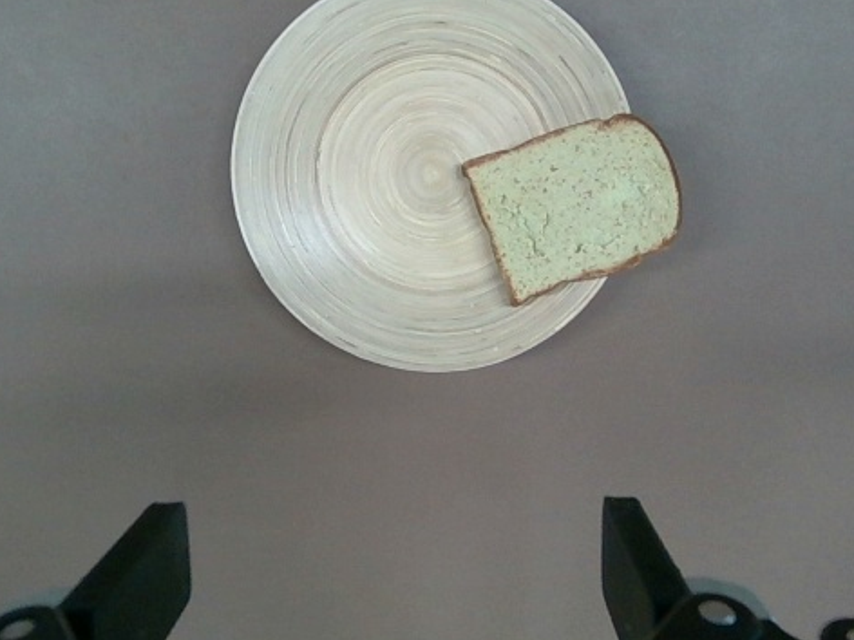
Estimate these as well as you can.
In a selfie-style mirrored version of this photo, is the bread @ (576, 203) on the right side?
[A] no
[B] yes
[A] no
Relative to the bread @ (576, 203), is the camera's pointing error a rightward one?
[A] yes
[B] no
[B] no
